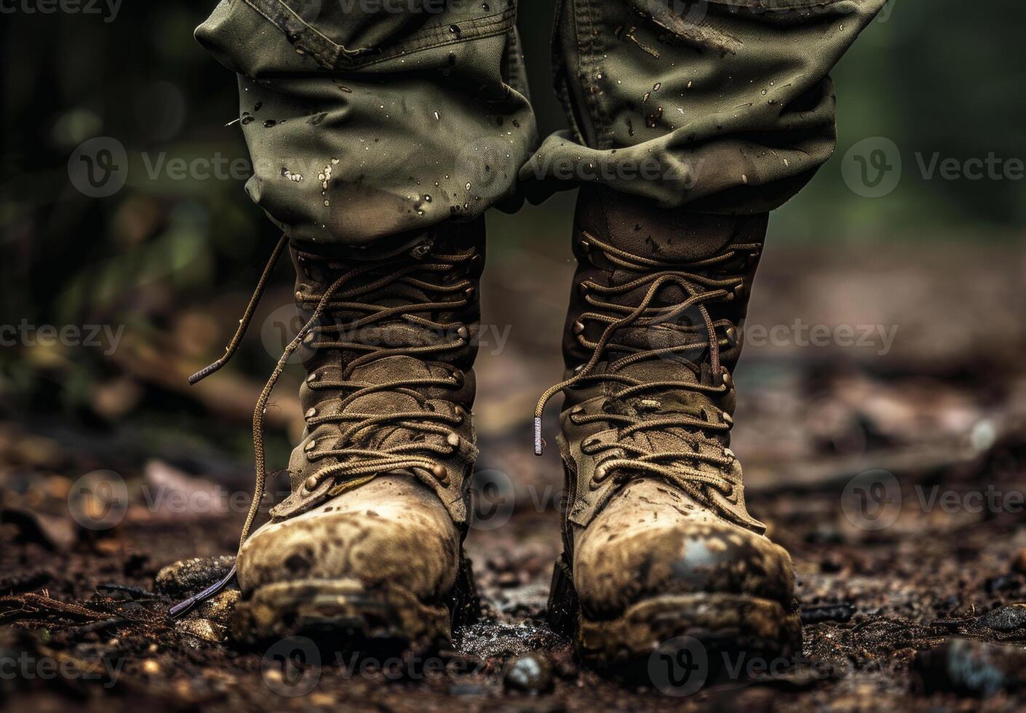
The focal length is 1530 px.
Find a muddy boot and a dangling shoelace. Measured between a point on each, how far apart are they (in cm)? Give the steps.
Muddy boot: at (658, 443), depth: about 76.9 cm
Dangling shoelace: at (359, 390), depth: about 78.4 cm
Gap across the image: about 15.5 cm
Depth gap = 78.4 - 76.9 = 1.5 cm
Total distance = sqrt(gap across the image^2 + depth gap^2) = sqrt(15.5^2 + 1.5^2) = 15.6 cm
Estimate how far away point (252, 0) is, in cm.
76.0
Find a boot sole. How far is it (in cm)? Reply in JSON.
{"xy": [353, 613], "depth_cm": 66.9}
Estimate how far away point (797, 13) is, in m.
0.770
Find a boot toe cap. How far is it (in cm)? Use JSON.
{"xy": [359, 542], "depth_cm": 68.1}
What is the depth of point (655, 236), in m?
0.795
